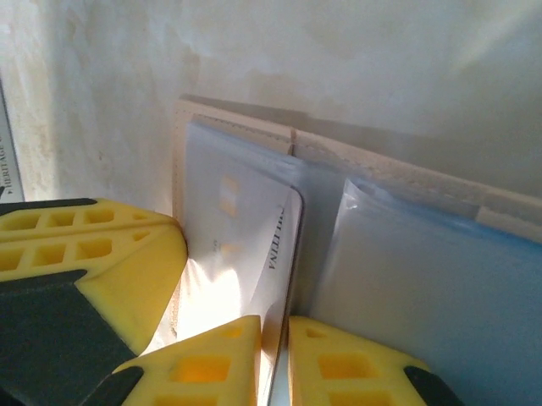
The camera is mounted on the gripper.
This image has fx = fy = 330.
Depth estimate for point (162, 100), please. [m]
0.128 meters

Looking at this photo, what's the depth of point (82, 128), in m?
0.192 meters

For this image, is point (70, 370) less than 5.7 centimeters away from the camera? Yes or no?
no

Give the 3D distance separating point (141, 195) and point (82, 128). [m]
0.072 meters

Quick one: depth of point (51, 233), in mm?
107 millimeters

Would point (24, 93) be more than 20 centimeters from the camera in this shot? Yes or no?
yes

